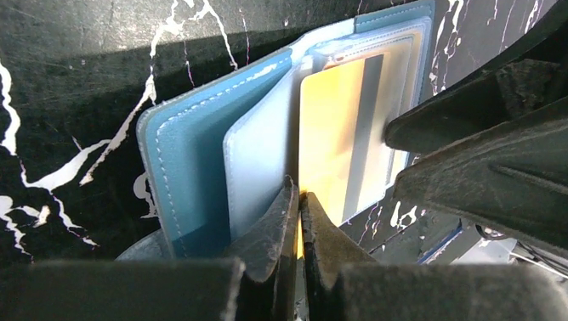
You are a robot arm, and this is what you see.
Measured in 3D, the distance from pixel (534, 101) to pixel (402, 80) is 5.7cm.
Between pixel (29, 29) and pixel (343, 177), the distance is 12.5cm.
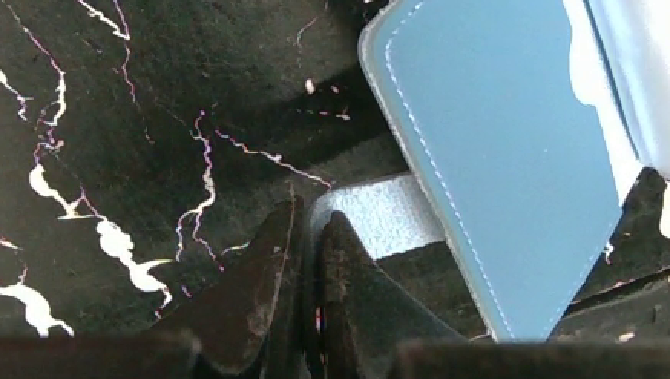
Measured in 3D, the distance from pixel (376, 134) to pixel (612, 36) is 6.4cm.
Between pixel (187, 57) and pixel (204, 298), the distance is 8.3cm.
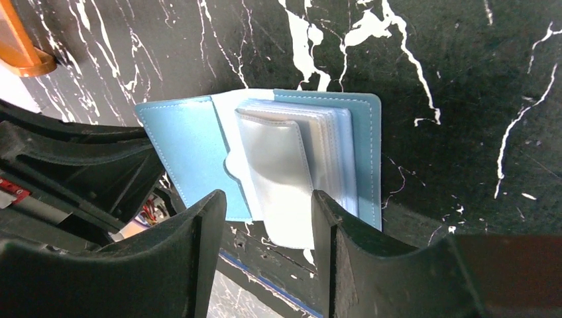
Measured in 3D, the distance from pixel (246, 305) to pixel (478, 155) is 37.1cm.
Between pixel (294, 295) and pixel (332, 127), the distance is 21.7cm.
